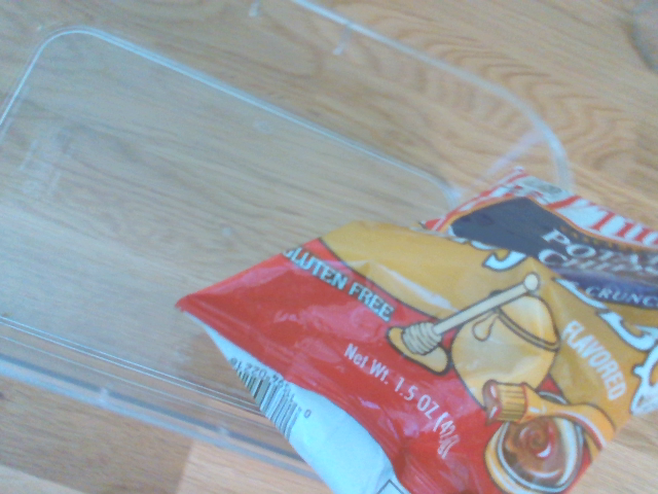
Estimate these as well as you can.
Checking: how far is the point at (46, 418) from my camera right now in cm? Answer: 28.5 cm.
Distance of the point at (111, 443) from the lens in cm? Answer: 28.9 cm.
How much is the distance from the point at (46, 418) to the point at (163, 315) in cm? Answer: 6.8 cm.
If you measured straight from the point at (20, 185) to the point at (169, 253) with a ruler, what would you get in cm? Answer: 7.7 cm.
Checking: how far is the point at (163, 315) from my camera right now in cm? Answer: 30.6 cm.
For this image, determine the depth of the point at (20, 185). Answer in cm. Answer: 30.3 cm.
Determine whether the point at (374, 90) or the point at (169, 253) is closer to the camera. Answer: The point at (169, 253).
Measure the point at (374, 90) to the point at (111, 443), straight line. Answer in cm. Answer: 23.4 cm.
